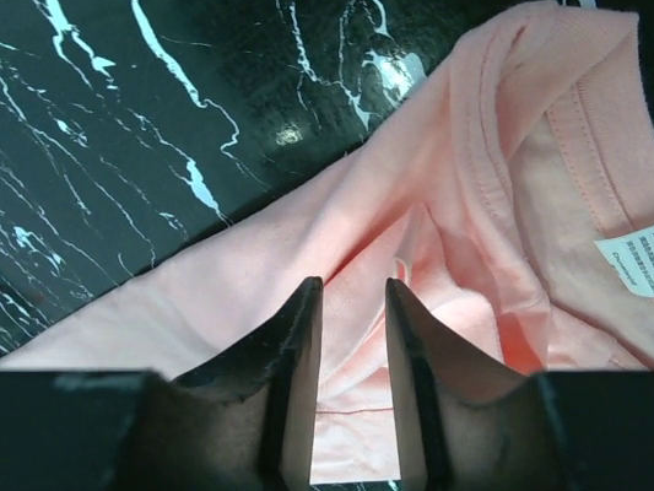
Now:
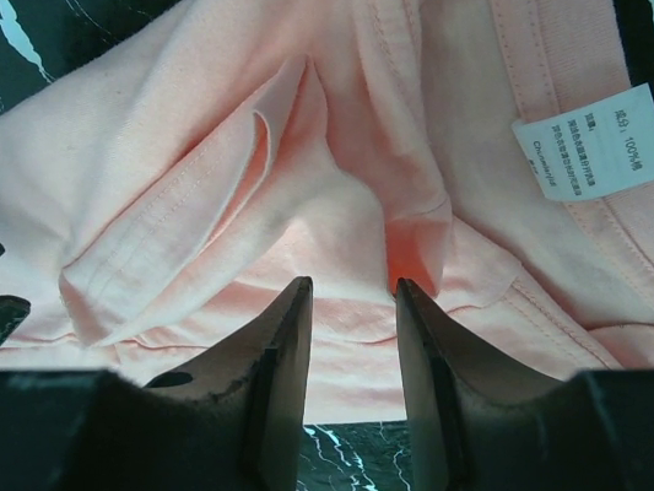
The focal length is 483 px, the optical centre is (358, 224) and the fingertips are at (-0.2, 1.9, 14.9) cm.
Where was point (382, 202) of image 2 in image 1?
[491, 302]
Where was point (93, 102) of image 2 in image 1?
[267, 245]
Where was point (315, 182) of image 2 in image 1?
[440, 296]
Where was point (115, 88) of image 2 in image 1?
[284, 236]
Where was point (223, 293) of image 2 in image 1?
[373, 377]
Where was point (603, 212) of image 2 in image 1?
out of view
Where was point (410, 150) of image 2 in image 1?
[511, 265]
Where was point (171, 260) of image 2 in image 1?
[331, 360]
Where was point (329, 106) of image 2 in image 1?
[442, 234]
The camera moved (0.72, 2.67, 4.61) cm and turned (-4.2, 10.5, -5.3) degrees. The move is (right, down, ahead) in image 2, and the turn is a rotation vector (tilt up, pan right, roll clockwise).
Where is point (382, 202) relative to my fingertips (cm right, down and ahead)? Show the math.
Match in image 1: (491, 302)
Lens distortion: small
Corrected for the turn = (491, 302) rotated by (4.2, -10.5, 5.3) degrees = (393, 272)
Shift in y = 272 - 202 = 70 px
Pixels from centre = 272 - 224 = 48 px
Depth = (focal length * move down - pixels from centre * move ahead) / shift = (483 * 2.67 - 48 * 4.61) / 70 = (1289.61 - 221.28) / 70 = 1068.33 / 70 = 15.3 cm
Right of the camera = (x - centre x) * depth / focal length = (382 - 358) * 15.3 / 483 = 0.8 cm
Down from the camera = (y - centre y) * depth / focal length = (202 - 224) * 15.3 / 483 = -0.7 cm
Offset = (right, down, depth) - fingertips = (0.8, -0.7, 15.3) - (-0.2, 1.9, 14.9) = (1.0, -2.6, 0.4) cm
Between the fingers? no
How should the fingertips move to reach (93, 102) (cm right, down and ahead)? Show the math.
Match in image 1: (267, 245)
Lens distortion: small
Corrected for the turn = (267, 245) rotated by (4.2, -10.5, 5.3) degrees = (171, 196)
Shift in y = 196 - 102 = 94 px
Pixels from centre = 196 - 224 = -28 px
Depth = (focal length * move down - pixels from centre * move ahead) / shift = (483 * 2.67 - (-28) * 4.61) / 94 = (1289.61 - (-129.08)) / 94 = 1418.69 / 94 = 15.1 cm
Right of the camera = (x - centre x) * depth / focal length = (93 - 358) * 15.1 / 483 = -8.3 cm
Down from the camera = (y - centre y) * depth / focal length = (102 - 224) * 15.1 / 483 = -3.8 cm
Offset = (right, down, depth) - fingertips = (-8.3, -3.8, 15.1) - (-0.2, 1.9, 14.9) = (-8.1, -5.7, 0.2) cm
Between the fingers? no
